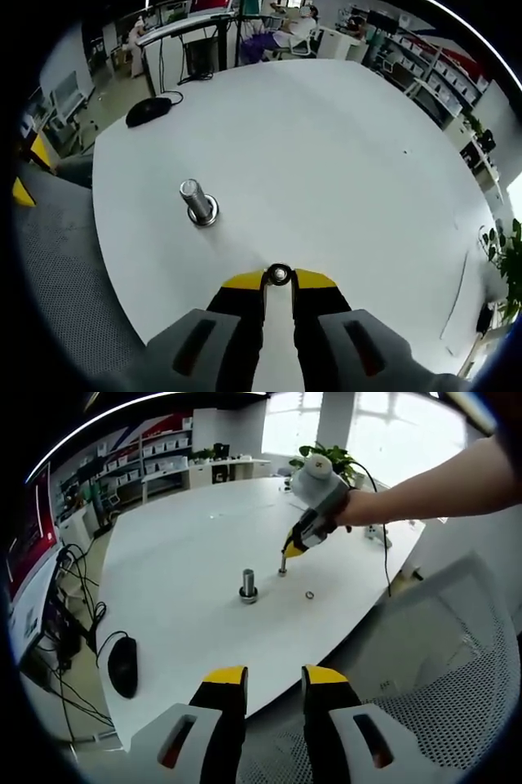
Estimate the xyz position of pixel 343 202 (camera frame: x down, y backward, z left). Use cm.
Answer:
(1.0, -22.5, -9.7)

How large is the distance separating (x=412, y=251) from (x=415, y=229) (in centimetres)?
4.5

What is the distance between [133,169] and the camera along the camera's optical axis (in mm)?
208

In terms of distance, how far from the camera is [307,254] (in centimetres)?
18.6

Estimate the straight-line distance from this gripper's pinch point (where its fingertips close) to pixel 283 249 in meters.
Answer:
0.06

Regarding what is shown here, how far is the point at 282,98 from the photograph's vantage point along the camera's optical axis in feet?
1.08

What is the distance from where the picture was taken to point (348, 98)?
38.0 cm

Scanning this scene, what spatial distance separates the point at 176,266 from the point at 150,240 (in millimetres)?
49

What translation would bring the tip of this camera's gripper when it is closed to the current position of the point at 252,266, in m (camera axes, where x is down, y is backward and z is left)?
(0.021, -0.046, 0.033)

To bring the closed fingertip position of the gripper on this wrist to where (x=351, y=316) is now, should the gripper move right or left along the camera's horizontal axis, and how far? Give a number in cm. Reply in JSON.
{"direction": "right", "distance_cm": 2.0}

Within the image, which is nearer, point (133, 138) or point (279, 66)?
point (133, 138)

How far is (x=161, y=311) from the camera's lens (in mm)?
130

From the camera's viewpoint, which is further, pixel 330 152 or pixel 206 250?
pixel 330 152

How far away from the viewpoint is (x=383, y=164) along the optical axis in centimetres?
27.6

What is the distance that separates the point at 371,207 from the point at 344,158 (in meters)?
0.09

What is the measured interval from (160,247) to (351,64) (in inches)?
38.84

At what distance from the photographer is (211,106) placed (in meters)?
0.29

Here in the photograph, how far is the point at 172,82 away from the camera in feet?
4.27

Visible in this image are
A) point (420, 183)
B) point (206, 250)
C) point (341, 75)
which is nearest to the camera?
point (206, 250)

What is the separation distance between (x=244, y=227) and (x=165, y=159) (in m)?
0.16

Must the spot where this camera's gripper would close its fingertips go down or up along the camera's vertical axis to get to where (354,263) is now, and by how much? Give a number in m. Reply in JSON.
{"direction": "down", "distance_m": 0.031}

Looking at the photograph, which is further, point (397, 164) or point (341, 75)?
point (341, 75)

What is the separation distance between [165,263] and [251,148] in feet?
0.64

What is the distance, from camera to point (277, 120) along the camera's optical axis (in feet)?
0.94

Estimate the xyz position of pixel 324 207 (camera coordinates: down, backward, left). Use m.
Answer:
(0.016, -0.217, -0.067)

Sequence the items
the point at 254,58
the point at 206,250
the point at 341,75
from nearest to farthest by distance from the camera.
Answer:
the point at 206,250
the point at 341,75
the point at 254,58

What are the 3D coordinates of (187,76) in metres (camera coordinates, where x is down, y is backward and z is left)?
(-1.303, -1.393, 0.945)
